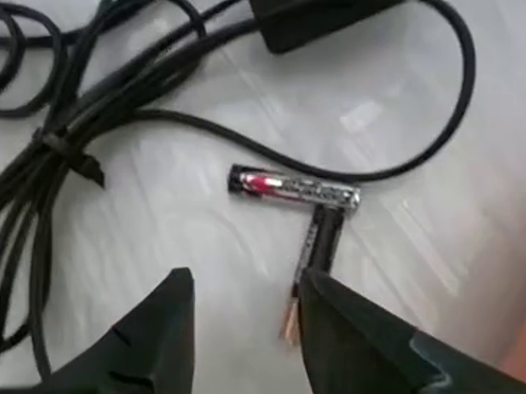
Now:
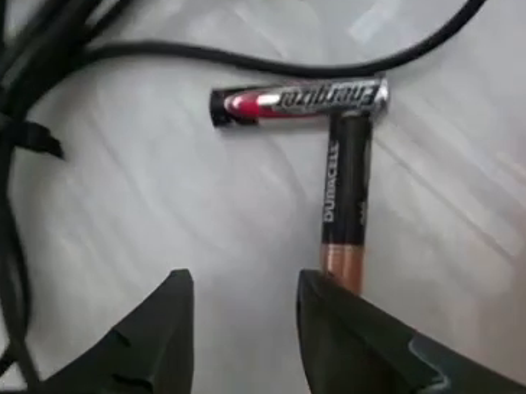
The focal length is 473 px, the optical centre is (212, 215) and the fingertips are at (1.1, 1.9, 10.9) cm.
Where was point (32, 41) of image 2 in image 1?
[109, 92]
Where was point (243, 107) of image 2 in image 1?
[253, 183]
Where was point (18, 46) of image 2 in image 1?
[92, 95]
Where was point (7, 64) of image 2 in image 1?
[82, 106]
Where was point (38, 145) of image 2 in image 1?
[88, 172]
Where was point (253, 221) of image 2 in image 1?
[242, 269]
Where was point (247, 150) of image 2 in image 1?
[249, 215]
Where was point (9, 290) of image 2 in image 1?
[34, 278]
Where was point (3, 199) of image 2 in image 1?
[49, 209]
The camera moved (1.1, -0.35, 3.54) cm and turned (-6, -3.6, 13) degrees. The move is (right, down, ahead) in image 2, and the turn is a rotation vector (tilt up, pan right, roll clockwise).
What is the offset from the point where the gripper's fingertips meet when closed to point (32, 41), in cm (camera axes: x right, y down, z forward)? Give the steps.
Match in image 1: (109, 92)
Lens distortion: small
With the camera's turn undone = (109, 92) rotated by (6, 3.6, -13) degrees = (106, 64)
Parallax in x = 106 - 32 = 74 px
Pixels from centre = 106 - 212 = -106 px
Depth = (focal length * move right - pixels from centre * move ahead) / parallax = (473 * 1.1 - (-106) * 3.54) / 74 = (520.3 - (-375.24)) / 74 = 895.54 / 74 = 12.1 cm
Right of the camera = (x - centre x) * depth / focal length = (32 - 212) * 12.1 / 473 = -4.6 cm
Down from the camera = (y - centre y) * depth / focal length = (41 - 215) * 12.1 / 473 = -4.5 cm
From the fingertips = (right, down, depth) - fingertips = (-4.6, -4.5, 12.1) - (1.1, 1.9, 10.9) = (-5.7, -6.4, 1.2) cm
Would the fingertips close on that exact spot? no
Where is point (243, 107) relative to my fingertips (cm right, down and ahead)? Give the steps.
Match in image 1: (253, 183)
Lens distortion: small
With the camera's turn undone = (253, 183) rotated by (6, 3.6, -13) degrees = (270, 121)
Parallax in x = 270 - 243 = 27 px
Pixels from centre = 270 - 212 = 58 px
Depth = (focal length * move right - pixels from centre * move ahead) / parallax = (473 * 1.1 - 58 * 3.54) / 27 = (520.3 - 205.32) / 27 = 314.98 / 27 = 11.7 cm
Right of the camera = (x - centre x) * depth / focal length = (243 - 212) * 11.7 / 473 = 0.8 cm
Down from the camera = (y - centre y) * depth / focal length = (107 - 215) * 11.7 / 473 = -2.7 cm
From the fingertips = (right, down, depth) - fingertips = (0.8, -2.7, 11.7) - (1.1, 1.9, 10.9) = (-0.3, -4.6, 0.8) cm
Would the fingertips close on that exact spot? no
